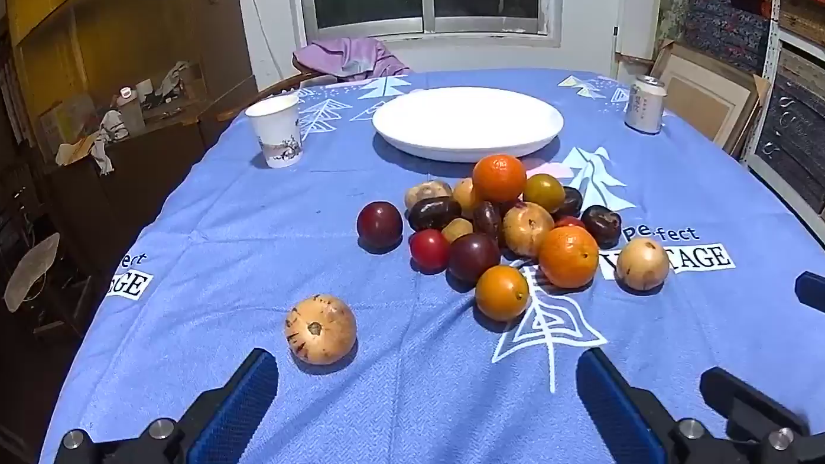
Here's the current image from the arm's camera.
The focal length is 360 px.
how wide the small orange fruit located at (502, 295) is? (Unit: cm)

3.6

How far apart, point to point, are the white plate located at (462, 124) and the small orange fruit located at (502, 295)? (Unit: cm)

34.8

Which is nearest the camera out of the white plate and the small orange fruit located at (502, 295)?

small orange fruit

